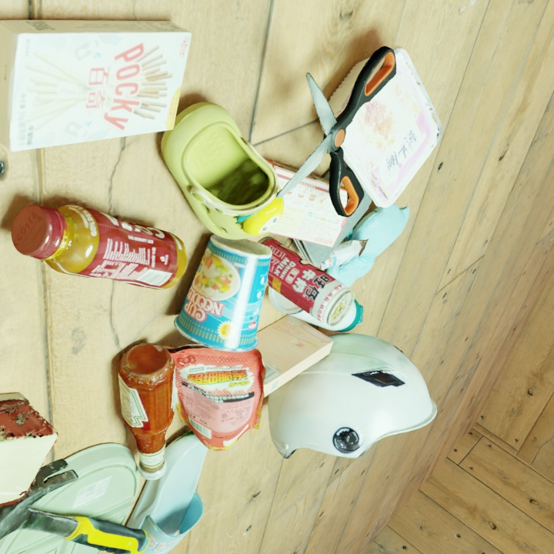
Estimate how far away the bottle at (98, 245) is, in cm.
61.0
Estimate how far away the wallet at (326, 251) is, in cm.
93.7
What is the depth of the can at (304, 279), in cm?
86.1
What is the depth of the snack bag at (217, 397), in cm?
87.8
